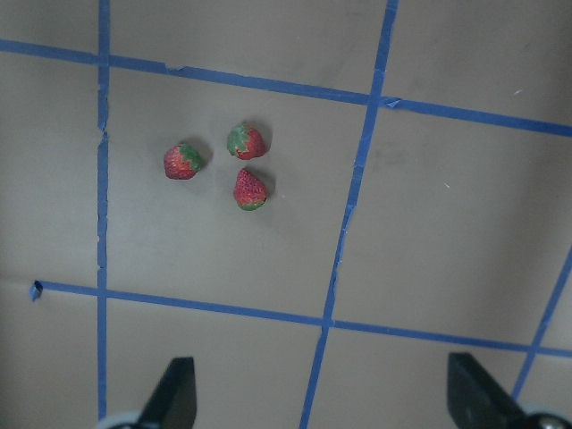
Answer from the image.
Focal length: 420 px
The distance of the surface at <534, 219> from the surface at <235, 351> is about 0.345 meters.
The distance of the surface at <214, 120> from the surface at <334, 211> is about 0.144 meters.
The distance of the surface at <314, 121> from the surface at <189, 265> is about 0.195 meters.
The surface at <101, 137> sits 0.388 meters from the camera.
